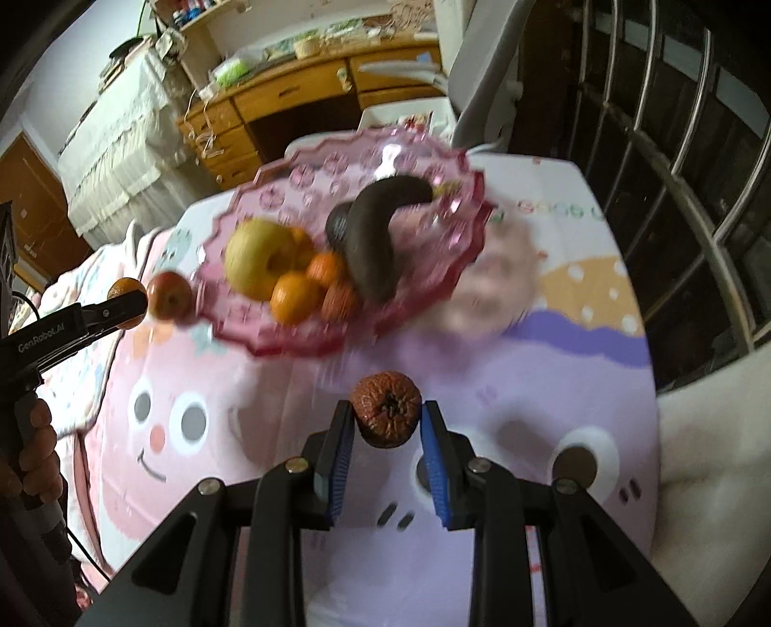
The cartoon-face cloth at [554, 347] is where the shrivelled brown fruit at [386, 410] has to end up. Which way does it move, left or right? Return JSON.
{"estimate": "right"}
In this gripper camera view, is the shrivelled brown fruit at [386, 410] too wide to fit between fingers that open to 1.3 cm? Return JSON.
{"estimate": true}
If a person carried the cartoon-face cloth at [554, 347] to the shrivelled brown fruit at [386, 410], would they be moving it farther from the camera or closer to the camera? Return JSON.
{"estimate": "closer"}
